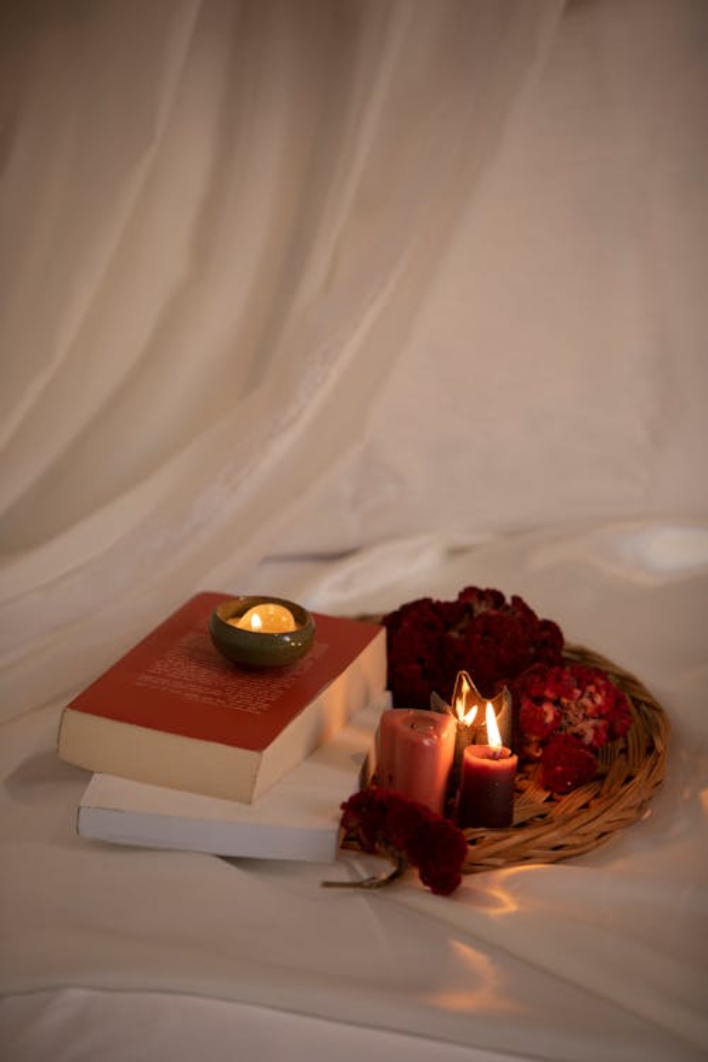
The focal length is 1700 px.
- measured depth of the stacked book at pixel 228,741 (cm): 102.7
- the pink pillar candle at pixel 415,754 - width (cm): 4.8
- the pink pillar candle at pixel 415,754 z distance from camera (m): 1.038
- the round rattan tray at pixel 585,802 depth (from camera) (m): 1.080
